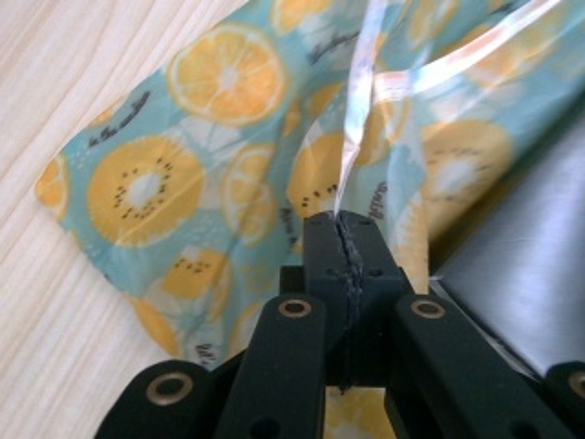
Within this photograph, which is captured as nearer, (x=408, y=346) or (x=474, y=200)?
(x=408, y=346)

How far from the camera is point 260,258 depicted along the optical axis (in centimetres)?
15.2

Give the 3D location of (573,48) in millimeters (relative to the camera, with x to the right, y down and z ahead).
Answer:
(105, -64, 145)

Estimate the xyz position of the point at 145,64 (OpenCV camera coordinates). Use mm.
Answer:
(-73, -77, 199)

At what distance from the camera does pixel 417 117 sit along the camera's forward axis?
154 mm

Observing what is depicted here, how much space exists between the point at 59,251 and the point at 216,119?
0.091 metres

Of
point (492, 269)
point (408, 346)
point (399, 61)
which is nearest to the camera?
point (408, 346)

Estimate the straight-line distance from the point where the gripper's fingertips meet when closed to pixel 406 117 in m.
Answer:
0.065

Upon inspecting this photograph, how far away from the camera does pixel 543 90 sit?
0.146 meters

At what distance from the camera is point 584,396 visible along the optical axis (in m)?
0.053

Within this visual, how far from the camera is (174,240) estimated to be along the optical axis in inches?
6.34

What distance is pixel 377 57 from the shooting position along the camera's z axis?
0.517ft

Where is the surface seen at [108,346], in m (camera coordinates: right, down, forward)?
(-0.076, 0.053, 0.166)

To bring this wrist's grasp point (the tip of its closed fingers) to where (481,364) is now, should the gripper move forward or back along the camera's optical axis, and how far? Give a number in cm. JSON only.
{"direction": "back", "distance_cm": 5.7}

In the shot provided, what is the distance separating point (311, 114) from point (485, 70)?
72 mm

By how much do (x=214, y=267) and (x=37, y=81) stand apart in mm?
135

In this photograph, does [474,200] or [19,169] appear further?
[19,169]

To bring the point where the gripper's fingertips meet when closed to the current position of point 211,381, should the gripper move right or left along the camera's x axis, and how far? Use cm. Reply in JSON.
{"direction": "left", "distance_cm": 2.4}

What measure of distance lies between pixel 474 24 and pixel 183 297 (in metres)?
0.163

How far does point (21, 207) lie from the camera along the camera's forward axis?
183 millimetres

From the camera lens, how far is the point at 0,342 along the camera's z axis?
0.554ft

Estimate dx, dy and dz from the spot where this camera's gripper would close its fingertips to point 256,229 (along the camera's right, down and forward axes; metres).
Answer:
(-0.026, -0.004, 0.045)

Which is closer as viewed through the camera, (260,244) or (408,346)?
(408,346)

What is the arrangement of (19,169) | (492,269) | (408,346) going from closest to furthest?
(408,346), (492,269), (19,169)

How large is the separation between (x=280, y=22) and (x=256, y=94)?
0.038 m

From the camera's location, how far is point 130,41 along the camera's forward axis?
0.665 feet

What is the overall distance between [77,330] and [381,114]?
15.1 cm
